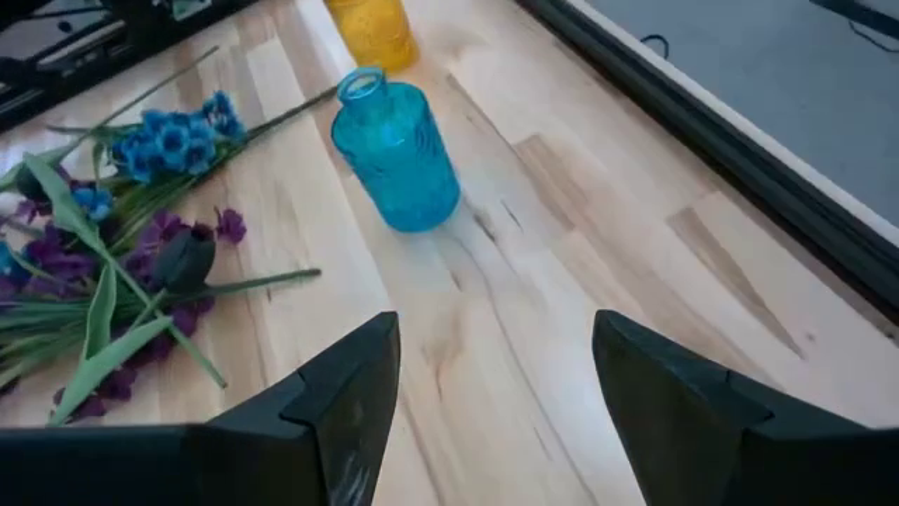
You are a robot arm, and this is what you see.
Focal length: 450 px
If a depth image from this camera shows near things brighter, would the yellow vase near (372, 23) appear darker than the blue vase near (385, 135)?
A: yes
B: no
A
In image coordinates where y increases downward, which object has the smaller y value: the blue vase near (385, 135) or the yellow vase near (372, 23)?
A: the yellow vase
B: the blue vase
A
